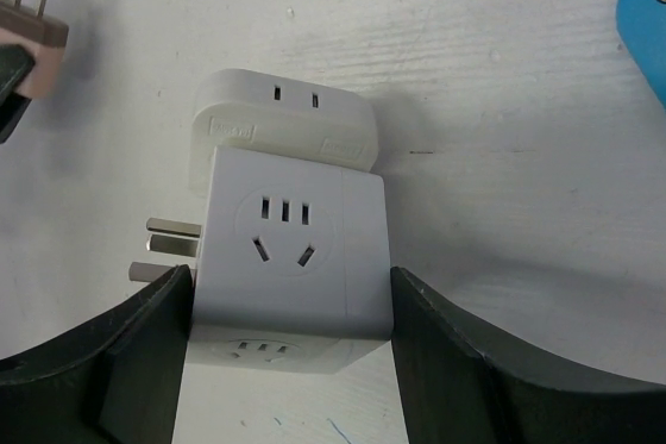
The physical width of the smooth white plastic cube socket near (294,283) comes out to 56 mm.
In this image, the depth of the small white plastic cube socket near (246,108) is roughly 143 mm.
